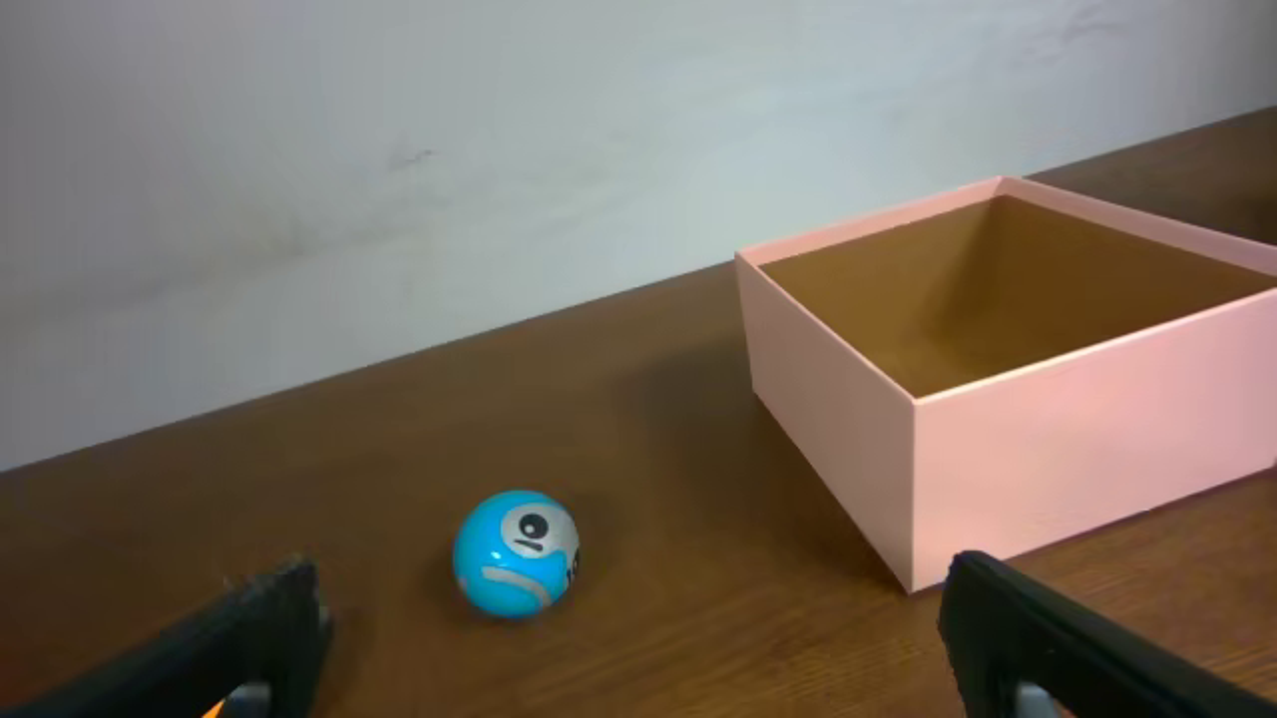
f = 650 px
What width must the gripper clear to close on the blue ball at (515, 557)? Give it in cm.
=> Around 6 cm, I'd say.
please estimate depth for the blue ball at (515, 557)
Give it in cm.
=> That's 28 cm.
